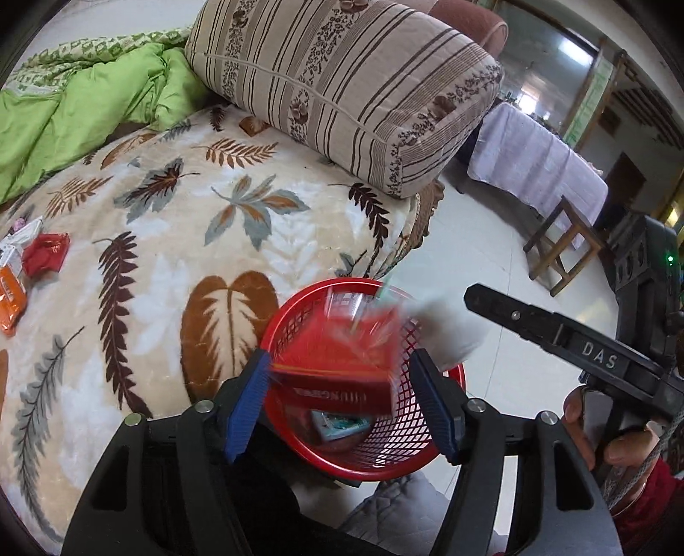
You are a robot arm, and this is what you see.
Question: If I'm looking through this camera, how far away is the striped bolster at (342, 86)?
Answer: 344mm

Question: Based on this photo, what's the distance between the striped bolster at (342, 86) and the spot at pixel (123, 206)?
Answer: 394mm

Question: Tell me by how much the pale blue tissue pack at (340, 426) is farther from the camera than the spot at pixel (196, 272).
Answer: 77mm

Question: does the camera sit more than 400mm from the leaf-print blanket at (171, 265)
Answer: no

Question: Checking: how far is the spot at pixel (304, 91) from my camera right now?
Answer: 395mm

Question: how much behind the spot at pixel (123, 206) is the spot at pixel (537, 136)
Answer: 797mm

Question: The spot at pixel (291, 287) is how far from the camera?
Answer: 282mm

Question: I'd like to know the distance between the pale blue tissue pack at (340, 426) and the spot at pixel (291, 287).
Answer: 201mm

